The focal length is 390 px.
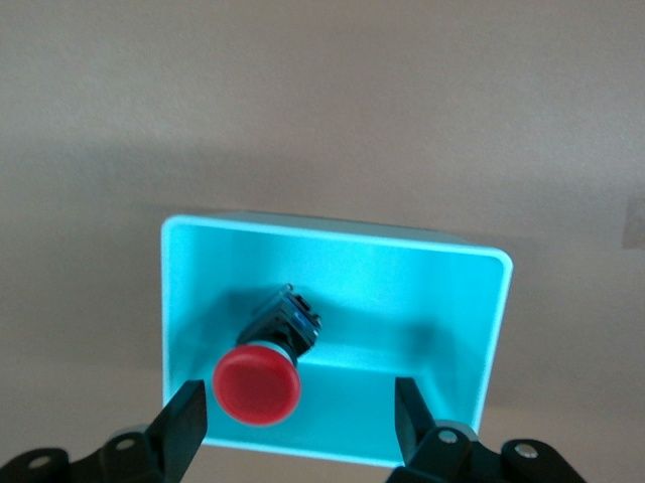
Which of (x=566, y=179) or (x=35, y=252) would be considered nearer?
(x=566, y=179)

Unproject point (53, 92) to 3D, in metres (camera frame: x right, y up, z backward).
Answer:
(-0.153, 0.087, -0.217)

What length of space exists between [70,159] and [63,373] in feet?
0.47

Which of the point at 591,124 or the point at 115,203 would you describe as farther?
the point at 115,203

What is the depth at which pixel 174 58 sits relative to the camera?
0.21 meters

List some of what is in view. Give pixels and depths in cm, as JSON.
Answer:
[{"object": "red button", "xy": [257, 386], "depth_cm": 16.2}]

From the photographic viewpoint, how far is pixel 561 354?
0.23 meters

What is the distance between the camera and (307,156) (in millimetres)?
217

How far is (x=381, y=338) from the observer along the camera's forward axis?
238mm

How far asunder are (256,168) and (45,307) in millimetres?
166

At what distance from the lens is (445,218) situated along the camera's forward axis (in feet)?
0.72

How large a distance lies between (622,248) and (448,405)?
133 millimetres

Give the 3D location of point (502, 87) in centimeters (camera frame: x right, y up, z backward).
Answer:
(9.3, 8.4, -20.4)

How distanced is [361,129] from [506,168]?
82 millimetres

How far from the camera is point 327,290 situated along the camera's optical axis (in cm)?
23.3

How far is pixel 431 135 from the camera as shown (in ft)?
0.69

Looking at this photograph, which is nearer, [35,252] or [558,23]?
[558,23]

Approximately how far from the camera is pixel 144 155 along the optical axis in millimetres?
222
